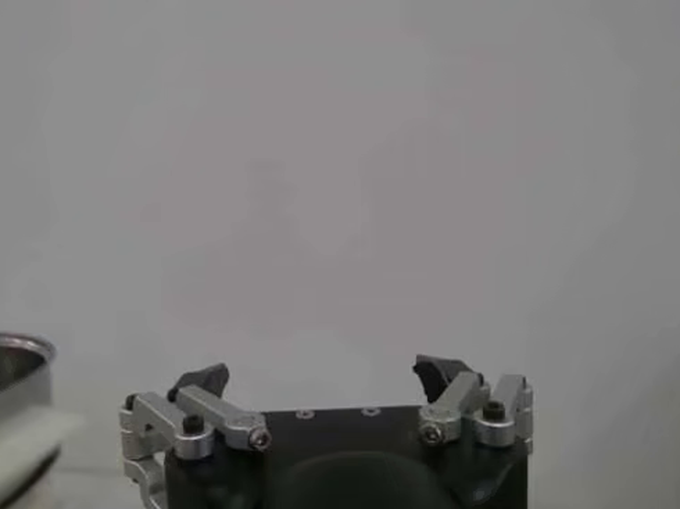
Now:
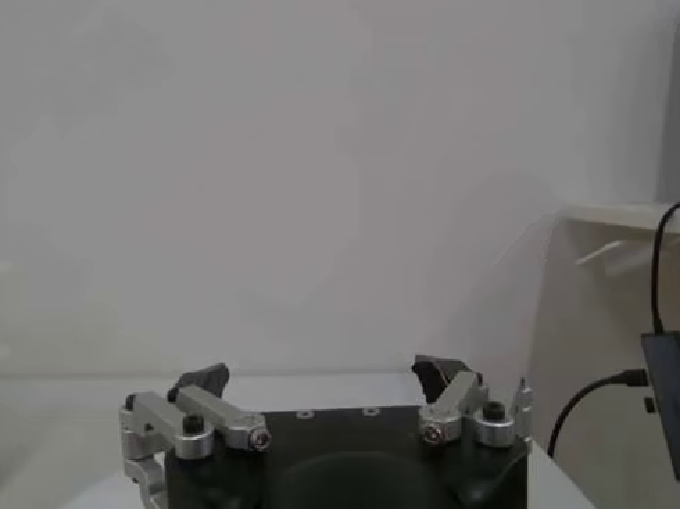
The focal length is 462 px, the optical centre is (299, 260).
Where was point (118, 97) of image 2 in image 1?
[209, 198]
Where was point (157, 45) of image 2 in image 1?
[249, 145]
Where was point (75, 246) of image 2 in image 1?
[161, 346]
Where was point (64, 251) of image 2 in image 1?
[151, 351]
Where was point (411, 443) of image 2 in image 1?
on the gripper
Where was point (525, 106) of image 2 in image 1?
[677, 198]
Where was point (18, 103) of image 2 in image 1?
[114, 205]
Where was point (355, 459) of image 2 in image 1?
on the gripper
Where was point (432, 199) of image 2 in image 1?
[556, 307]
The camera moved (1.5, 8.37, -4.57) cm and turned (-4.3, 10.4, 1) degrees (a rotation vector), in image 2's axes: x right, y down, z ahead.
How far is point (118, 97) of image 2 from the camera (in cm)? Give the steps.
Same point in image 1: (209, 198)
Lens distortion: small
Without the rotation = (209, 198) rotated by (4.3, -10.4, -1) degrees = (114, 160)
Shift in y = 160 - 97 = 63 px
Pixels from centre = 160 - 260 = -100 px
Depth = (focal length × move down - pixels from centre × move ahead) / shift = (462 × 8.37 - (-100) × (-4.57)) / 63 = (3866.94 - 457) / 63 = 3409.94 / 63 = 54.1 cm
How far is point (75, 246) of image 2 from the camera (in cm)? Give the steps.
Same point in image 1: (161, 346)
Lens distortion: small
Without the rotation = (161, 346) rotated by (4.3, -10.4, -1) degrees = (67, 319)
Shift in y = 319 - 246 = 73 px
Pixels from centre = 319 - 260 = 59 px
Depth = (focal length × move down - pixels from centre × move ahead) / shift = (462 × 8.37 - 59 × (-4.57)) / 73 = (3866.94 - (-269.63)) / 73 = 4136.57 / 73 = 56.7 cm
